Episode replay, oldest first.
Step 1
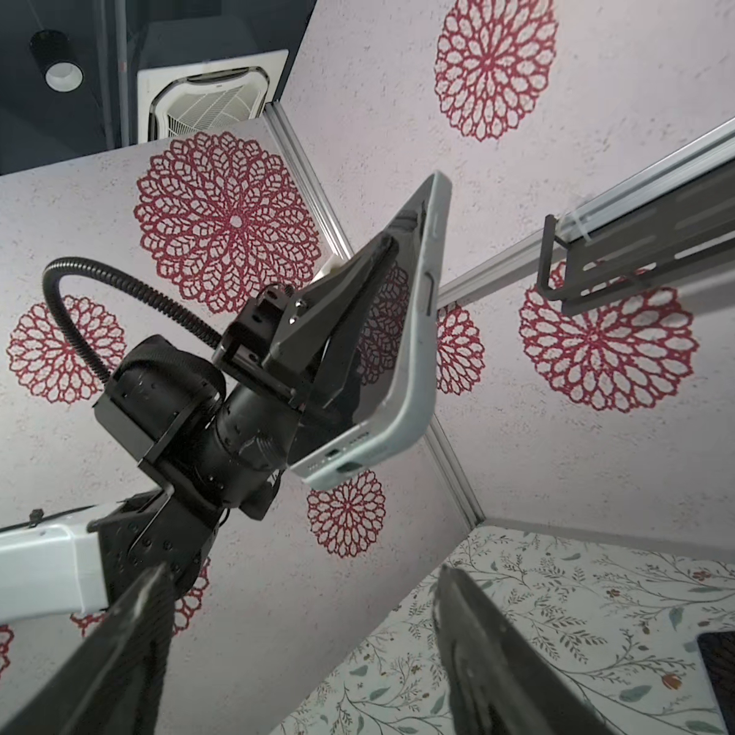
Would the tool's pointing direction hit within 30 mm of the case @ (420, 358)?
No
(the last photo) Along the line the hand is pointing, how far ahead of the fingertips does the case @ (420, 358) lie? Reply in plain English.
52 mm or so.
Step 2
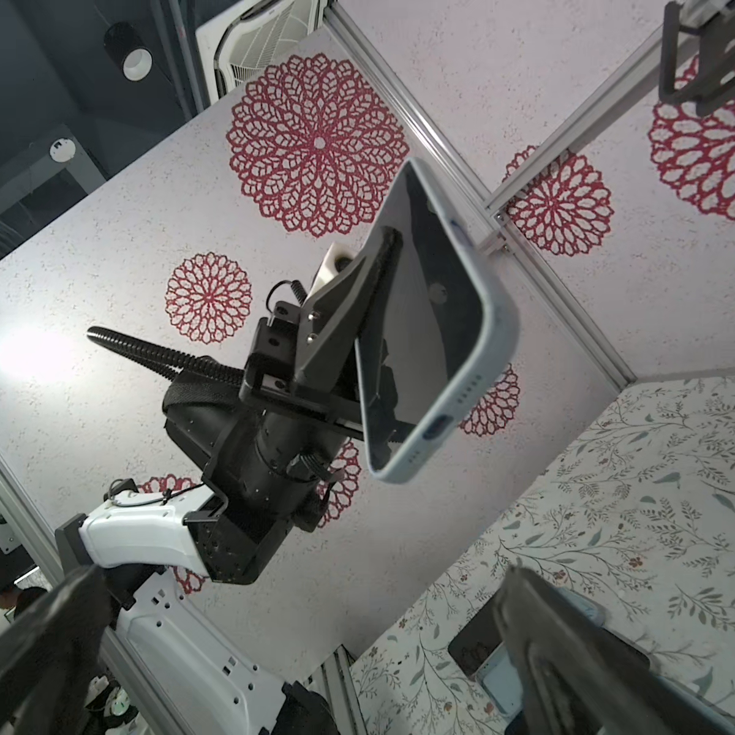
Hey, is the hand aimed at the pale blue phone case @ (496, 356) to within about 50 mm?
No
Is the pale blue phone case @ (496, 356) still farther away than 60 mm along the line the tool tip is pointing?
No
